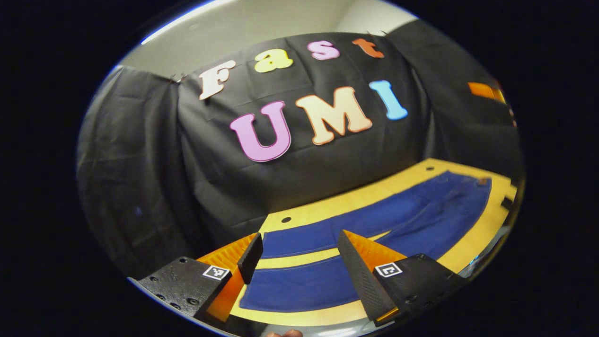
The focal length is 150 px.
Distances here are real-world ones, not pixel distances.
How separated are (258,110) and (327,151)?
437mm

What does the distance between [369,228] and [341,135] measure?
20.49 inches

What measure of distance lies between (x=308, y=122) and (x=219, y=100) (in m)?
0.545

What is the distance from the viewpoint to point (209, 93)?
2.358ft

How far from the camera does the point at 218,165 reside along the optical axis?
0.768 m

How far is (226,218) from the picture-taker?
2.750 ft

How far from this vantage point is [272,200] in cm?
82.9

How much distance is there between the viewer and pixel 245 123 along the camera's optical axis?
730 mm

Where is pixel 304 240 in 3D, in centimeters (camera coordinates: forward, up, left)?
(46.8, -27.9, -1.9)

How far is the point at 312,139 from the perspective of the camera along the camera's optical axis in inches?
29.02

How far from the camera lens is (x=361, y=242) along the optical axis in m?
0.113

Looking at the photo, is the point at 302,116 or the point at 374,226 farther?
the point at 302,116

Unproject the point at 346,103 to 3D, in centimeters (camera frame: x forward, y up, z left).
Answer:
(70.9, 38.8, -24.7)

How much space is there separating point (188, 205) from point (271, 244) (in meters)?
0.608

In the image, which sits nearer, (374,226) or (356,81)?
(374,226)

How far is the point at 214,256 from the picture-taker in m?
0.085

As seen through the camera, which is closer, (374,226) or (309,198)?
(374,226)
